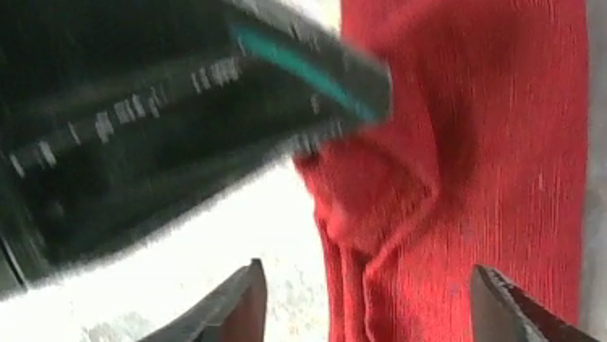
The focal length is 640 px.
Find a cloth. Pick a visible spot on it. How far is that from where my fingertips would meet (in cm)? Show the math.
Where the fingertips would meet: at (367, 283), depth ≈ 14.9 cm
Cloth: at (470, 180), depth ≈ 17.9 cm
Ahead = object depth - fingertip depth = 17.9 - 14.9 = 3.0 cm
Right of the fingertips ≈ 2.8 cm
Down from the fingertips ≈ -2.5 cm
Total distance = sqrt(ahead^2 + right^2 + down^2) = sqrt(3.0^2 + 2.8^2 + (-2.5)^2) = 4.8 cm
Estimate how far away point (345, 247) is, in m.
0.20
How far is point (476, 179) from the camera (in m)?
0.18
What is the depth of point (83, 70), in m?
0.10
